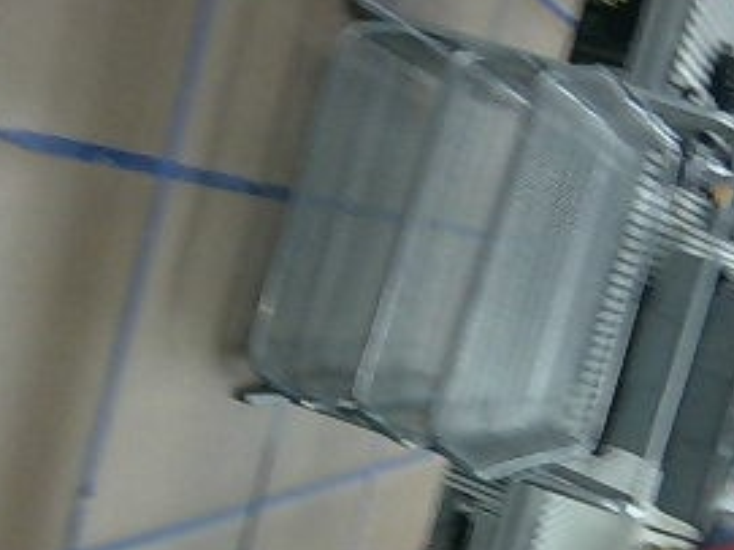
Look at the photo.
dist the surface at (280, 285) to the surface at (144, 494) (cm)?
12.8 centimetres
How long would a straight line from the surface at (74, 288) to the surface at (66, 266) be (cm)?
1.3 centimetres
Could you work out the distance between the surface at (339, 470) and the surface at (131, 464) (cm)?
20.2 centimetres
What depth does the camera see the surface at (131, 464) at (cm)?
59.9 centimetres
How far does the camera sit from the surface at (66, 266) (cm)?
52.4 centimetres
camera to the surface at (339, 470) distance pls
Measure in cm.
77.4 centimetres
